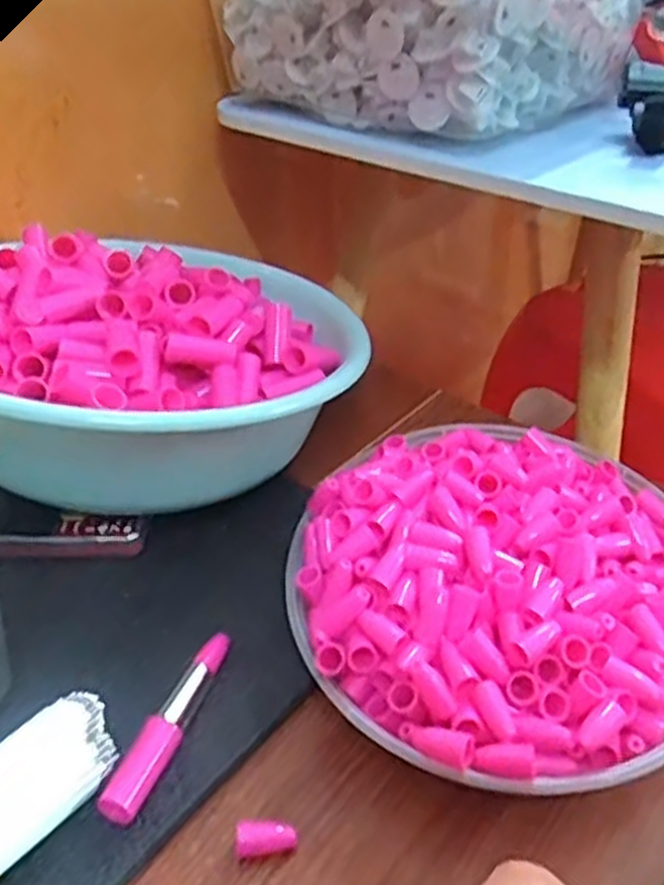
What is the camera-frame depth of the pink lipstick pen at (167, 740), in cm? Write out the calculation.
Edge pixels: (224, 634), (107, 822)
Physical size parallel to the image plane ~ 10.7 cm
Apparent size = sqrt((224 - 107)**2 + (822 - 634)**2) = 221 px
Focal length ~ 790 px
Depth = focal length * physical size / apparent size = 790 * 10.7 / 221 = 38.2 cm
